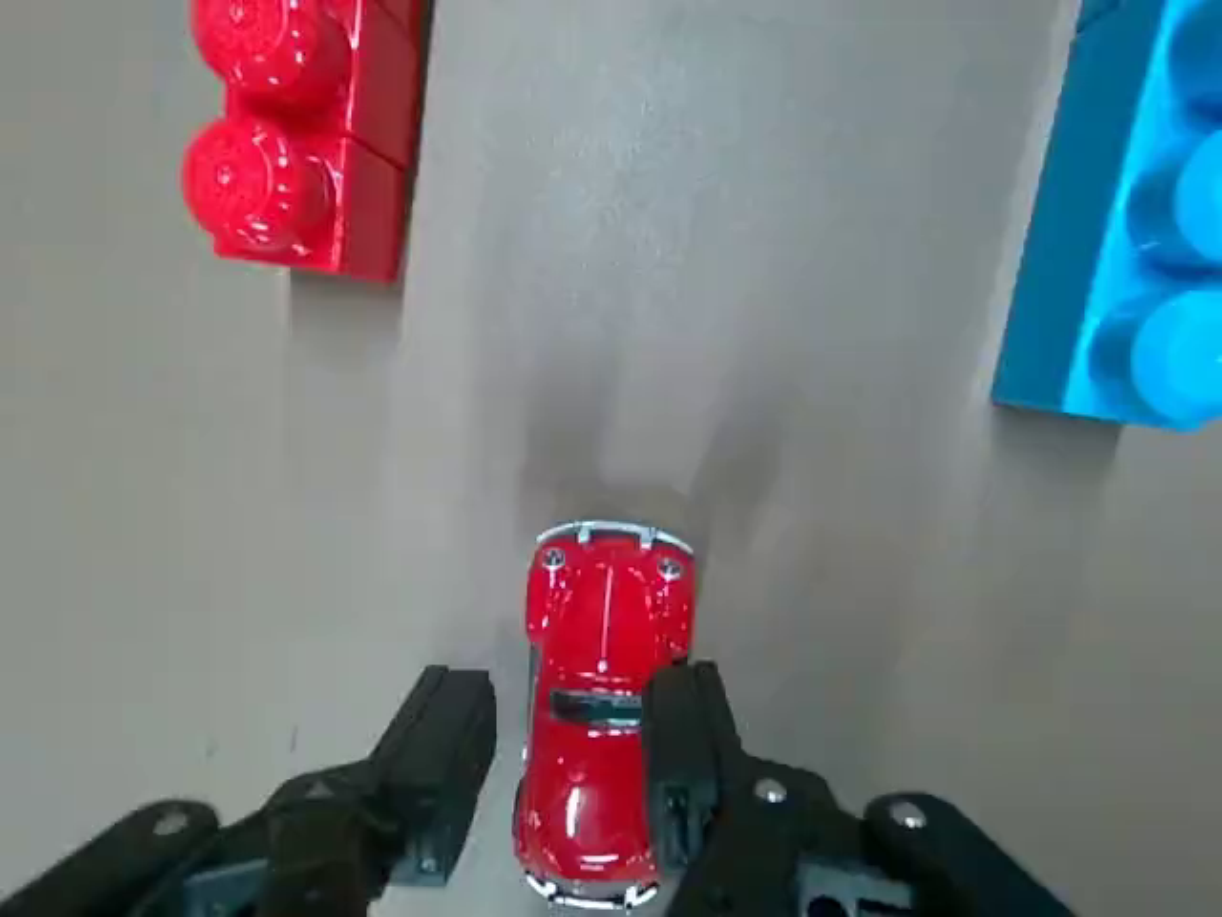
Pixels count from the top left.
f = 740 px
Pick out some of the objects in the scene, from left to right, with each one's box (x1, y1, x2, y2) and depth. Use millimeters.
1. red toy block: [183, 0, 428, 279]; 161 mm
2. red toy car: [514, 522, 695, 909]; 178 mm
3. blue toy block: [993, 0, 1222, 432]; 157 mm

